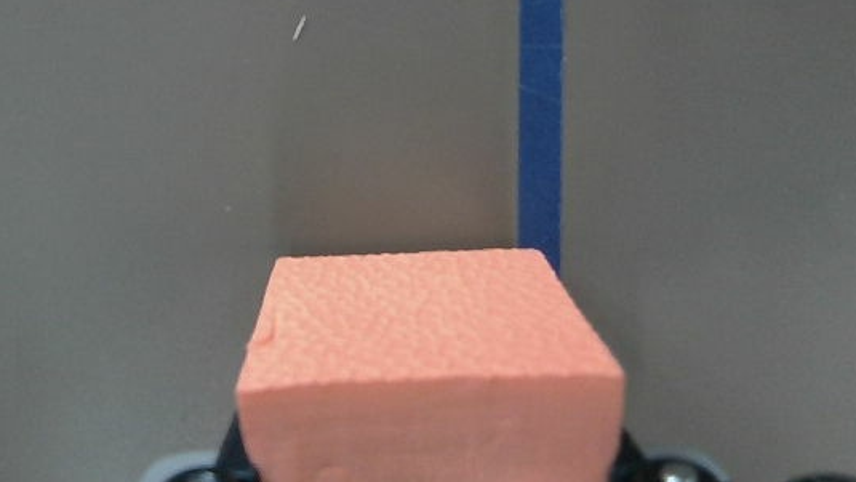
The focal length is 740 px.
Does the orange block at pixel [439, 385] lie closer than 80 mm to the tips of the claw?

yes

